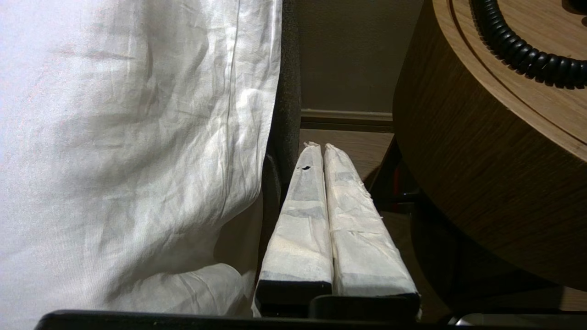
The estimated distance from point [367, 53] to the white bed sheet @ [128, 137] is 61.6 cm.
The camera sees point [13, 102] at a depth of 13.5 cm.
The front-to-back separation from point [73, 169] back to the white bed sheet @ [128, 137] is 2.2 cm.
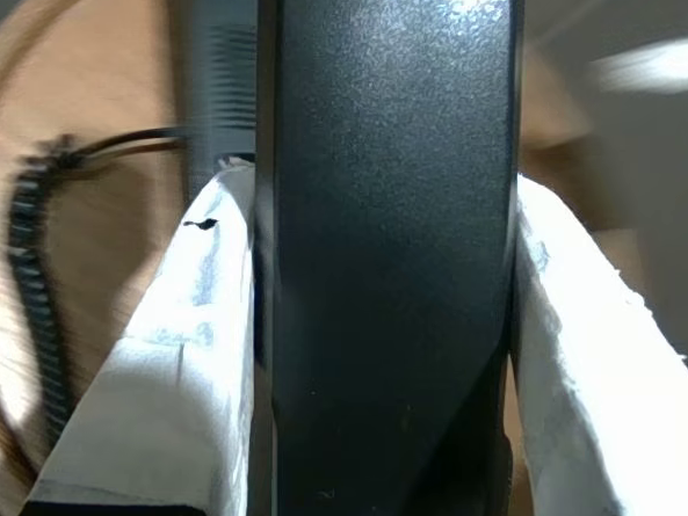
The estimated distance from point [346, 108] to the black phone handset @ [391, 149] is 0.8 cm.
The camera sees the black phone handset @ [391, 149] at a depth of 10.6 cm.
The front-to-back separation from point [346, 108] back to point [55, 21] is 26.2 cm.
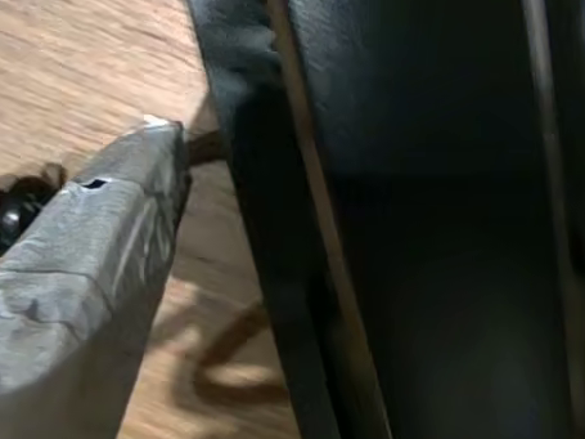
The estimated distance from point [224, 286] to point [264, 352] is 2.1 cm.
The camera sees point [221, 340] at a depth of 22.5 cm.
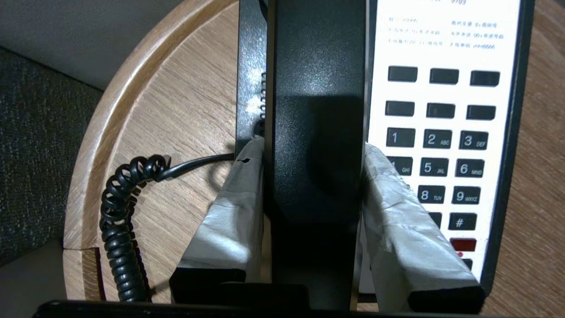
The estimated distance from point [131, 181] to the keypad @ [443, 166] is 18.8 cm.
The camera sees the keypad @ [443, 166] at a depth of 15.6 cm.
